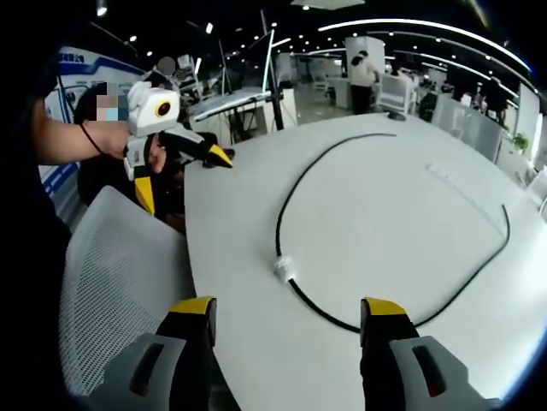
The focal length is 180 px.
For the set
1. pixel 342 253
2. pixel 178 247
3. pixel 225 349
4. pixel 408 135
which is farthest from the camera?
pixel 408 135

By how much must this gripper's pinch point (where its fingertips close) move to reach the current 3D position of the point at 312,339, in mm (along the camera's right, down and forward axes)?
(29, 75, 33)

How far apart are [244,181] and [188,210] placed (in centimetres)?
13.7

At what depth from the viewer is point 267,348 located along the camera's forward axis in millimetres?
156

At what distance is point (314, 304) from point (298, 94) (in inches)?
206.21

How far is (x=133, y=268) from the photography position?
0.652 ft

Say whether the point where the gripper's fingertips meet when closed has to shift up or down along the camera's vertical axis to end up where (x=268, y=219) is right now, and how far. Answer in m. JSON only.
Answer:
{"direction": "up", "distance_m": 0.050}

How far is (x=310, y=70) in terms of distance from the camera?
3681mm

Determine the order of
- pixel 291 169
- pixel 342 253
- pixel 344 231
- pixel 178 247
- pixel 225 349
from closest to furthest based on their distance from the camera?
pixel 225 349 → pixel 342 253 → pixel 344 231 → pixel 178 247 → pixel 291 169

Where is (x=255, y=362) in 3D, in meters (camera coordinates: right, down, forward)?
(-0.029, 0.161, 0.144)

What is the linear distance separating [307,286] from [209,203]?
25.6cm

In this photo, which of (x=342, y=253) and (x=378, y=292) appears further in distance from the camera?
(x=342, y=253)

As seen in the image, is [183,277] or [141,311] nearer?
[141,311]

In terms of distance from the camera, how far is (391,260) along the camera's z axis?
0.693 ft

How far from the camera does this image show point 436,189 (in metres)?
0.298

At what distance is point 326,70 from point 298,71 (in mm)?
774

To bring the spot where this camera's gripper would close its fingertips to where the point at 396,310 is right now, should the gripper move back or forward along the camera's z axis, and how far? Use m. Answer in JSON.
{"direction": "back", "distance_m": 0.052}

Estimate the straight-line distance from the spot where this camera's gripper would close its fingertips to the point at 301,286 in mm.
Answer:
90

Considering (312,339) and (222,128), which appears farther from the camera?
(222,128)

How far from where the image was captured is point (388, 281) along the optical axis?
191 millimetres

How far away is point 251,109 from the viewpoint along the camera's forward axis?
6.078 ft

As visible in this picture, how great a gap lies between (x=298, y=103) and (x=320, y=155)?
14.095ft

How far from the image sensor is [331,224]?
0.273m

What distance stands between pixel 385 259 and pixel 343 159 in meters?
0.278

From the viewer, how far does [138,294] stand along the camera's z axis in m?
0.175

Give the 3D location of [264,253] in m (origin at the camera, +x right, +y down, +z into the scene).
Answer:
(-0.025, 0.058, 0.251)

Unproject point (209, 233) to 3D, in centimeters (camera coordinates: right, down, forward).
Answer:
(-12.4, 3.5, 29.2)
